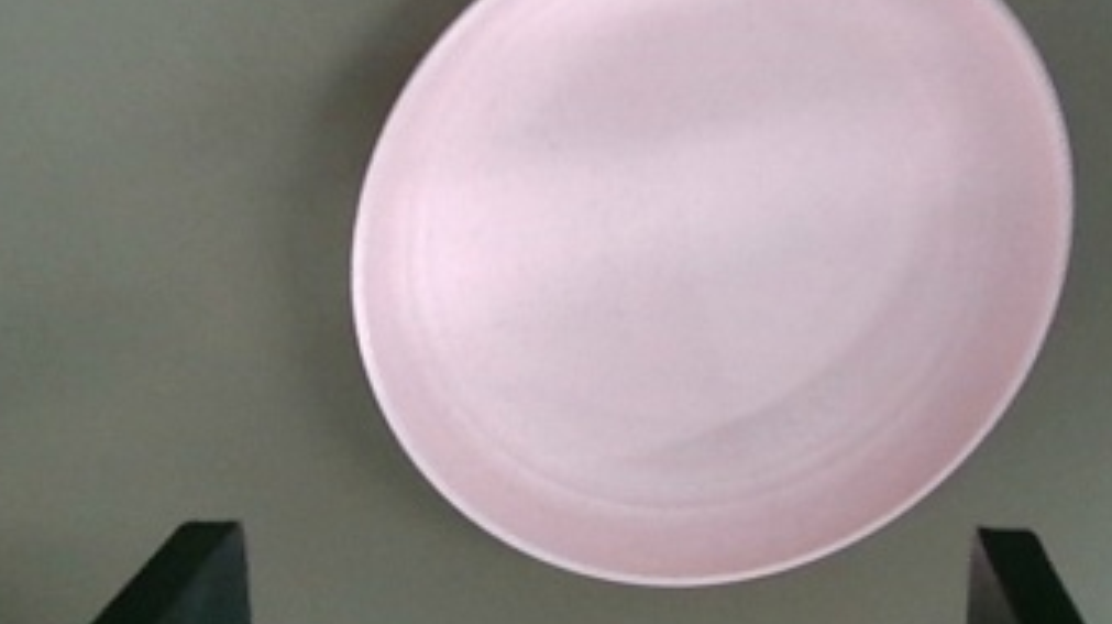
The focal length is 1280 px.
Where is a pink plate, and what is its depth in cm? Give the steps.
Position in the image: (717, 226)
Endpoints: (354, 237), (1067, 237)
Size in pixels = 1067 − 354 = 713 px
True size ≈ 19.7 cm
Depth = focal length × true size / size in pixels = 1280 × 19.7 / 713 = 35.4 cm
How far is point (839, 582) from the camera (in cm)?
42.5
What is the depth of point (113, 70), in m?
0.321
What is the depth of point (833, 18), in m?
0.350
